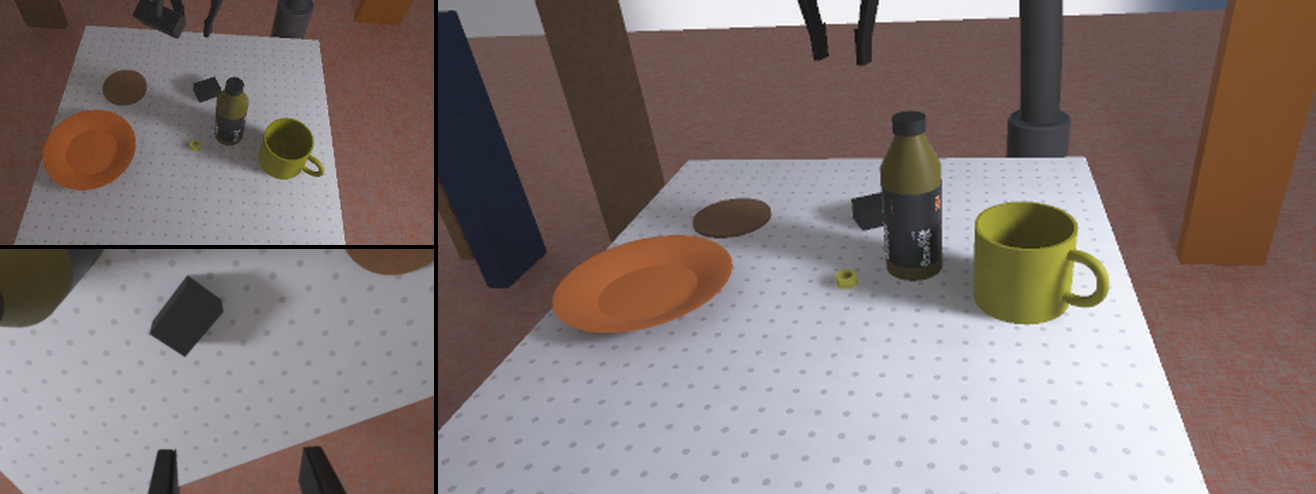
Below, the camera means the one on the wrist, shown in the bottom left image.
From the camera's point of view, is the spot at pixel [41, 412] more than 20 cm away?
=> yes
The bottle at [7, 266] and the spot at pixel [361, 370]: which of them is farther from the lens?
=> the spot at pixel [361, 370]
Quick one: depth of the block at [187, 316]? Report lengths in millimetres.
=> 281 mm
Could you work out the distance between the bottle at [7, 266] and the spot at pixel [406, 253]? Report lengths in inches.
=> 10.6 in
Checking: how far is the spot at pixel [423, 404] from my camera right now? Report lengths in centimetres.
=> 127.5 cm
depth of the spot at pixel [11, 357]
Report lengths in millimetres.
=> 317 mm
